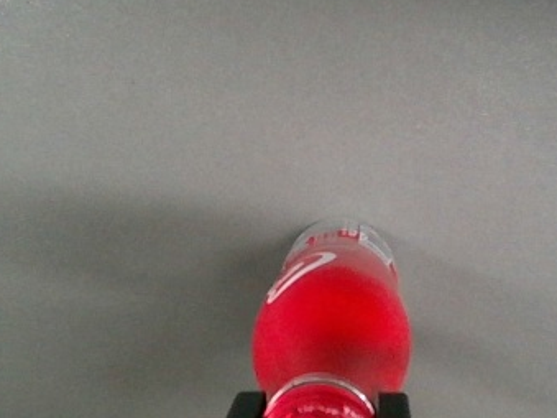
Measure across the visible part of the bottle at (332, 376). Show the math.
True size ≈ 4.1 cm
Endpoints: (257, 376), (405, 376)
Apparent size = 405 - 257 = 148 px
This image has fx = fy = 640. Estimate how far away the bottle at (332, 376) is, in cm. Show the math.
Depth = focal length · true size / apparent size = 640 · 4.1 / 148 = 17.7 cm
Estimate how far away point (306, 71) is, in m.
0.284
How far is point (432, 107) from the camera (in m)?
0.287
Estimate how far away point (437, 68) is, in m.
0.285
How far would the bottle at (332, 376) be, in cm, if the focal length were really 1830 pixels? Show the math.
Depth = focal length · true size / apparent size = 1830 · 4.1 / 148 = 50.7 cm
